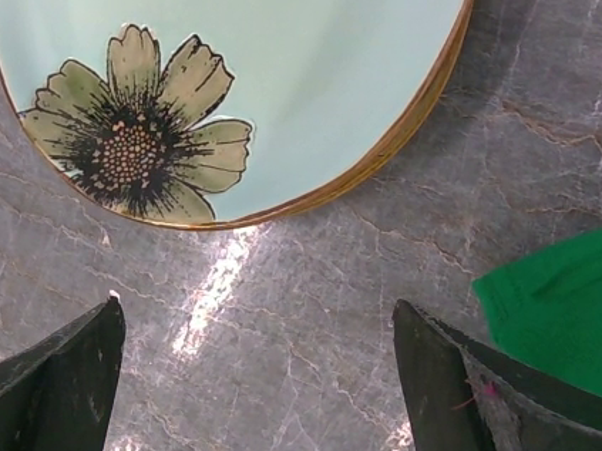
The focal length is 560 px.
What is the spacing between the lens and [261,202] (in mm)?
193

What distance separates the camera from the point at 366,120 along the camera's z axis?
0.591 ft

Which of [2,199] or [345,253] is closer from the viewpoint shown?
[345,253]

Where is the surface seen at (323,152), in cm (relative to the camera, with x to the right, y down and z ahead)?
(0.7, -2.4, 18.6)

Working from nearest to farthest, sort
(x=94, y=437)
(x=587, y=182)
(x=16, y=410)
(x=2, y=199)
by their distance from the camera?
(x=16, y=410), (x=94, y=437), (x=587, y=182), (x=2, y=199)

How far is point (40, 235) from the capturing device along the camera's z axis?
0.273 meters

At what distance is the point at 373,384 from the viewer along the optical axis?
22.1 cm

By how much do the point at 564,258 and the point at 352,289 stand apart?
80mm

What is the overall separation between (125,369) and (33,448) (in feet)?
0.594

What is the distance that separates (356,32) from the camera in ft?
0.613

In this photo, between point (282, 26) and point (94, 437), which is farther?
point (282, 26)

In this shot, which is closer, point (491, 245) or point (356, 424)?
point (491, 245)

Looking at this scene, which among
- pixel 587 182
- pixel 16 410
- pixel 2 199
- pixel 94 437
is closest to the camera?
pixel 16 410

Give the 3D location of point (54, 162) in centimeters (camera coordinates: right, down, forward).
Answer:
(-10.0, -2.5, 22.0)

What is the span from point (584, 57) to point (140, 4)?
0.537ft

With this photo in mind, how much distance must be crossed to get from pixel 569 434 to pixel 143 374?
223 millimetres

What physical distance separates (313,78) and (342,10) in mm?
24

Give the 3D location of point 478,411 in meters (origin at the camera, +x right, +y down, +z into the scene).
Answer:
(0.029, 0.031, 0.093)

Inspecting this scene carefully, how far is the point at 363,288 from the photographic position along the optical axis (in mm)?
220

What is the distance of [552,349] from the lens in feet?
0.508

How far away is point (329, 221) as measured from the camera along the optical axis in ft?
0.730

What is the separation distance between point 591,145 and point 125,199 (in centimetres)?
16.6

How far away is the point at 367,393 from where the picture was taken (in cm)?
22.2
